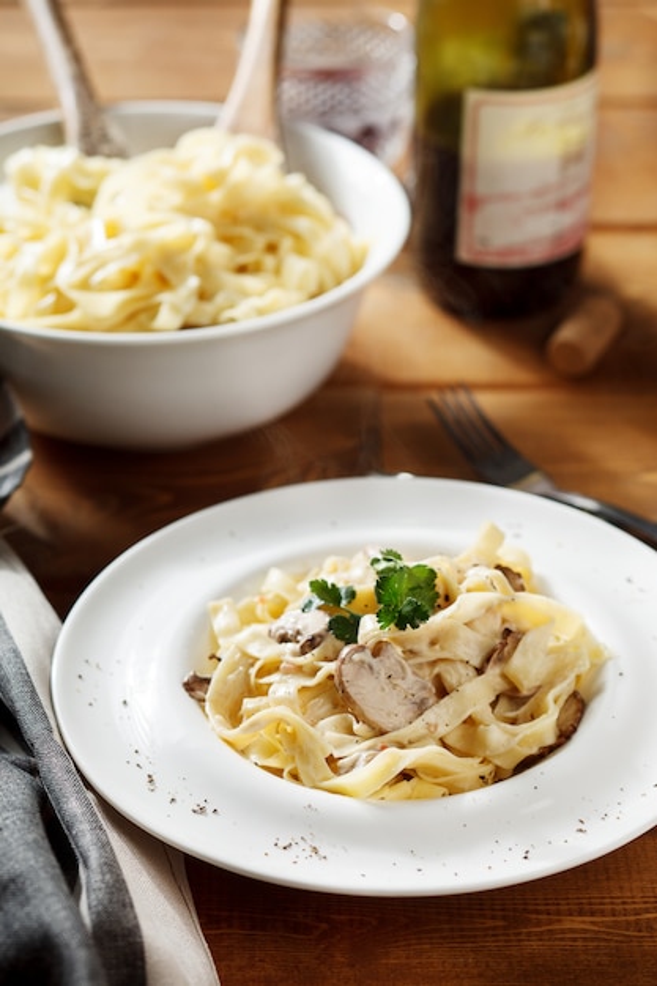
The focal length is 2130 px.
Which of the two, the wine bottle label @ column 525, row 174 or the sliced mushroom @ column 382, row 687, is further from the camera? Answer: the wine bottle label
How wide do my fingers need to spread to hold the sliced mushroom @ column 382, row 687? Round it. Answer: 4 cm
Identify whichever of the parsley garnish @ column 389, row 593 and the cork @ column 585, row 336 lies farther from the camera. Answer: the cork
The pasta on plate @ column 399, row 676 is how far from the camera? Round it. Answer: 75 cm
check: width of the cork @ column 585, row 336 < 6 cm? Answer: yes
